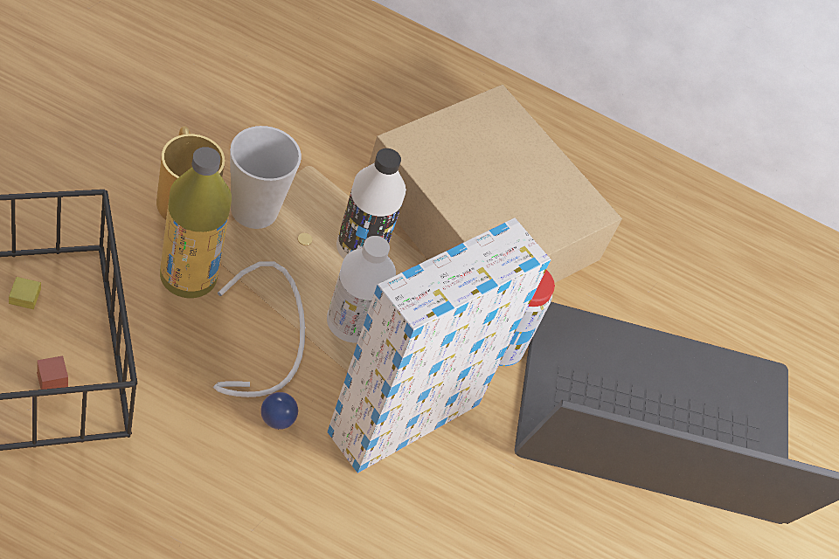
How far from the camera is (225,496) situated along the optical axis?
1572 mm

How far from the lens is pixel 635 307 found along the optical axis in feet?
6.090

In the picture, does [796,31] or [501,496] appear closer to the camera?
[501,496]

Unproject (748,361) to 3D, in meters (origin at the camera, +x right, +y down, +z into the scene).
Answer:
(0.424, 0.105, 1.830)

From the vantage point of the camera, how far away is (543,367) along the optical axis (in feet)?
5.751

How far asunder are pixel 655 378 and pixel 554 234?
22.1 centimetres

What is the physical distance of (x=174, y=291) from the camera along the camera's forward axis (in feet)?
5.597

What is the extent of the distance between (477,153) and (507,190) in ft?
0.221

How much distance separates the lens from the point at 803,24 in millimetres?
1802

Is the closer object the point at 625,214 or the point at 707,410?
the point at 707,410

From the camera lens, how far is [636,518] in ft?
5.483

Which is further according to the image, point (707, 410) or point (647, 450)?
point (707, 410)

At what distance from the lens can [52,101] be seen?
1.841 m

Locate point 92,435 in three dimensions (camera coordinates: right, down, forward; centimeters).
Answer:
(-36.2, 17.3, 157.1)

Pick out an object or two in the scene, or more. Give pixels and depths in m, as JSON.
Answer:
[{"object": "box", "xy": [495, 182], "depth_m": 1.804}]

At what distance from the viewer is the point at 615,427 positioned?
1507 mm

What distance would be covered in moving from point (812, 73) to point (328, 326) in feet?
2.336

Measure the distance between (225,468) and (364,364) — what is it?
0.219 meters
